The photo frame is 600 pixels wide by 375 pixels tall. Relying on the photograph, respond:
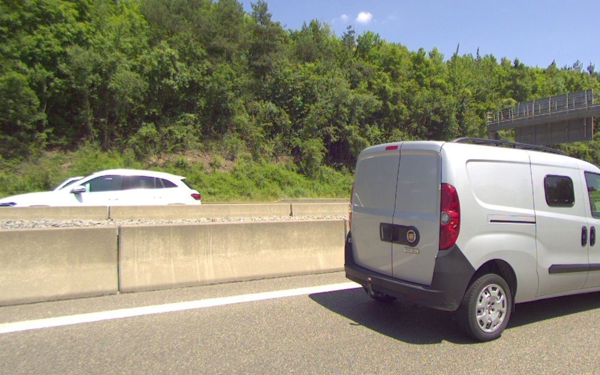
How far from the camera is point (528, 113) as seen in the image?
3751 centimetres

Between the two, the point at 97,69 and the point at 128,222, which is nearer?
the point at 128,222

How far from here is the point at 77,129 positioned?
34691 mm

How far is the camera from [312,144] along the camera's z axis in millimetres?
37306

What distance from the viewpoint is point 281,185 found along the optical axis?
35.6 m

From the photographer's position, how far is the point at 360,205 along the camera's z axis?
163 inches

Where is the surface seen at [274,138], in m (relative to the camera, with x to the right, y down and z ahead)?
(-2.17, -4.13, 39.10)

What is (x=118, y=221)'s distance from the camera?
7185mm

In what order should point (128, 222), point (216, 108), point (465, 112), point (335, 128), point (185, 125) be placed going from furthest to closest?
1. point (465, 112)
2. point (216, 108)
3. point (335, 128)
4. point (185, 125)
5. point (128, 222)

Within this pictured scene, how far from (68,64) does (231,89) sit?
1538 cm

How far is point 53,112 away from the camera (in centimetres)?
3271

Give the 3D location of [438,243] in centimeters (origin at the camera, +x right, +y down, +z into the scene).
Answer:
(122, 47, 382)

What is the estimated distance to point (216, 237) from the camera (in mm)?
6446

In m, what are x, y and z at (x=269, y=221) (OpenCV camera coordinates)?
(-0.47, 0.51, 6.86)

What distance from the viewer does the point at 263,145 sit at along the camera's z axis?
38949 millimetres

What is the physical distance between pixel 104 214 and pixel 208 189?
3.46 meters

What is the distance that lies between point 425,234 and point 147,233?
12.6 feet

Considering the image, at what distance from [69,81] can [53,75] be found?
3.93ft

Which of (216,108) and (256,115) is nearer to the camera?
(256,115)

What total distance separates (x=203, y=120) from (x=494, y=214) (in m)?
36.2

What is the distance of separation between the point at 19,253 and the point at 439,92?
161 ft

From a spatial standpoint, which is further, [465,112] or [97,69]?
[465,112]

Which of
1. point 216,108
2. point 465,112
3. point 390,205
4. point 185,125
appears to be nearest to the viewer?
point 390,205
